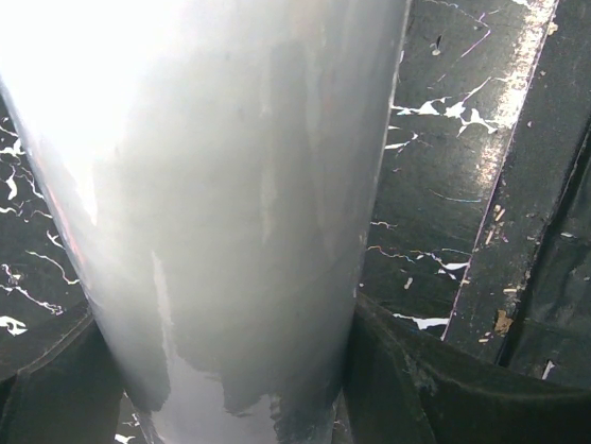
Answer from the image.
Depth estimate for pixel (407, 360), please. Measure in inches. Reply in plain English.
3.4 inches from the camera.

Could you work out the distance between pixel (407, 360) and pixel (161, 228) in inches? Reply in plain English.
Looks like 2.0 inches.

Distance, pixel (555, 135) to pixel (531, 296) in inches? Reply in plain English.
Close to 3.4 inches.

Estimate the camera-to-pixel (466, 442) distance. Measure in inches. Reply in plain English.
I'd say 2.5 inches.

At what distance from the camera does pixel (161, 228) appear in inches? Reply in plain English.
Approximately 2.6 inches.

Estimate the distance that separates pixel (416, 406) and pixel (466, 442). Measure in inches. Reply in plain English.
It comes to 0.7 inches.

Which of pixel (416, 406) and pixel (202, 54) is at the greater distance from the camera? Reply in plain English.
Pixel (416, 406), it's more distant.

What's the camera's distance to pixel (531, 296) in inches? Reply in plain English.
Approximately 10.5 inches.

